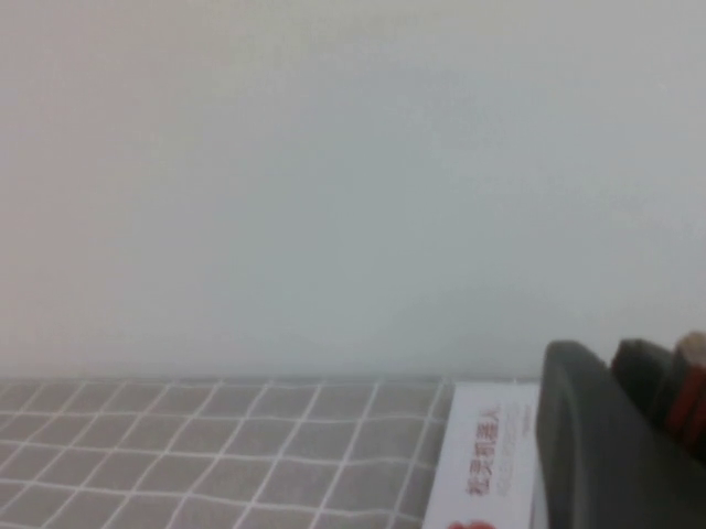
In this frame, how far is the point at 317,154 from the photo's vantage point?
0.428 m

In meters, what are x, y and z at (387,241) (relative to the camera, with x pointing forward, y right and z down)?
(0.440, 0.029, -0.020)

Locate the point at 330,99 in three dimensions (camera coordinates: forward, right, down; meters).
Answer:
(0.407, -0.008, -0.105)

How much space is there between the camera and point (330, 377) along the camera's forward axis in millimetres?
504

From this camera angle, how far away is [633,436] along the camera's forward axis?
8.5 cm

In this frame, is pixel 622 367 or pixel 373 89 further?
pixel 373 89

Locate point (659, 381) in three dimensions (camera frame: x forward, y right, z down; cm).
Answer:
(9.9, 4.6, 1.6)

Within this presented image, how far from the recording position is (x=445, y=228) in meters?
0.421

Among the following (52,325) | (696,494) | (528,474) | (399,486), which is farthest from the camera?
(52,325)

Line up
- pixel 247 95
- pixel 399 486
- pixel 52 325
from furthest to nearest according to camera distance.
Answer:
pixel 52 325
pixel 247 95
pixel 399 486

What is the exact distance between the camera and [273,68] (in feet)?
1.345

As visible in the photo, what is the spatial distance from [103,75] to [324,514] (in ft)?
1.049

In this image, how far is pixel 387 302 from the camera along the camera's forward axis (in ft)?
1.518

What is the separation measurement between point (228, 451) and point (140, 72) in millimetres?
261

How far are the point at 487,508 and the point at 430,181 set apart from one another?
192 millimetres

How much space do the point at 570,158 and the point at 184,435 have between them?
324mm

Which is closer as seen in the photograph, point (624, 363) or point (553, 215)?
point (624, 363)

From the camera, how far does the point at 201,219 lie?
0.485 metres

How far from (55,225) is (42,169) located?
0.156 ft

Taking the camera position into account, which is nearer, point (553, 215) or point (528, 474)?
point (528, 474)

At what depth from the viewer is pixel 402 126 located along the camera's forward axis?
15.71 inches

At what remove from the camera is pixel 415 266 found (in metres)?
0.442

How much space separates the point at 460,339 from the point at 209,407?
0.200m
